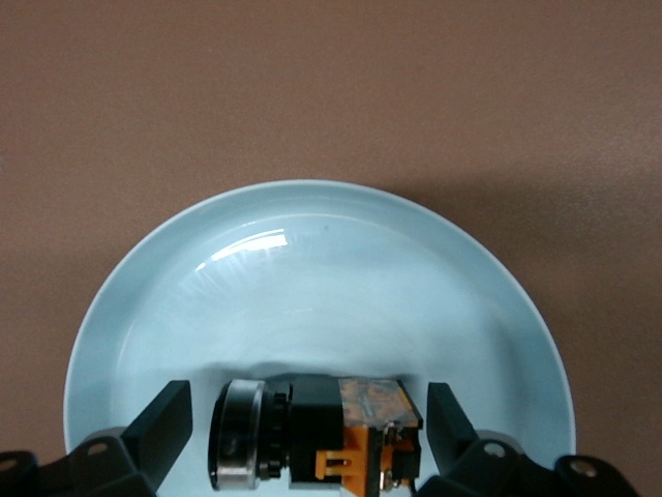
> Compute the depth of the orange switch located at (341, 430) in camera coordinates.
0.125 m
> whats closer to the camera the spot at (336, 433) or the spot at (153, 212)
the spot at (336, 433)
> Let me know the depth of the blue plate located at (310, 279).
0.153 m
> Find the distance between the spot at (387, 191) and the camera.
0.154 m
> depth of the spot at (478, 114)
0.149 m
> what is distance of the spot at (465, 212) to the camera
0.152 m
> Give an estimate of the distance between the blue plate located at (310, 279) and the orange switch located at (341, 430).
0.054 m
> Please tell me the depth of the spot at (122, 169) as seen from the camera.
0.163 m
